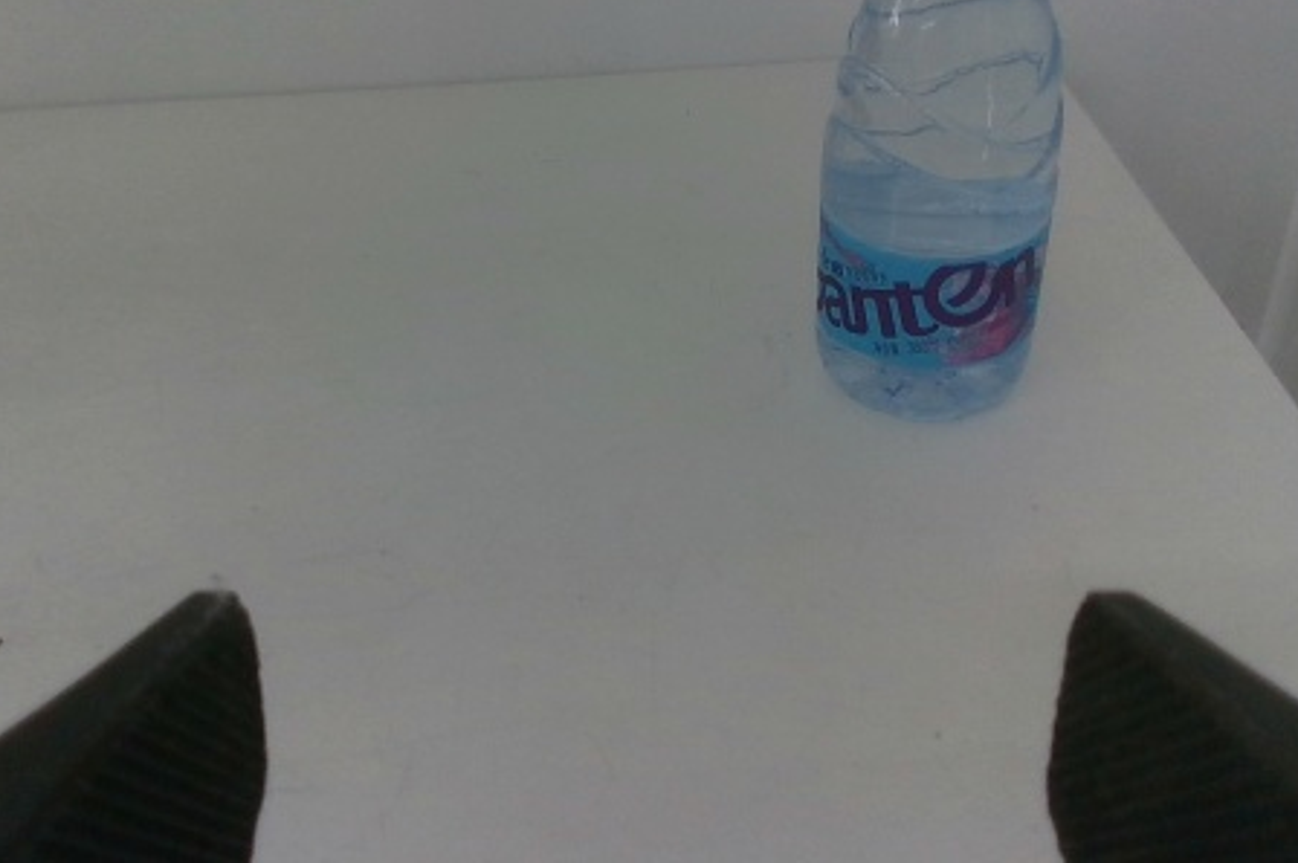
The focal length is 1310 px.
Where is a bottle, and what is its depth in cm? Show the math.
Pixel: (940, 178)
Edge pixels: (833, 110), (1058, 130)
Span in the image = √((1058 − 833)² + (130 − 110)²) = 226 px
True span ≈ 6.2 cm
Depth = focal length × true span ÷ span in the image = 1310 × 6.2 ÷ 226 = 35.9 cm
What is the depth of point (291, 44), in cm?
62.7
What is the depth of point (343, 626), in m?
0.347
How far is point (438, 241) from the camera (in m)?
0.512
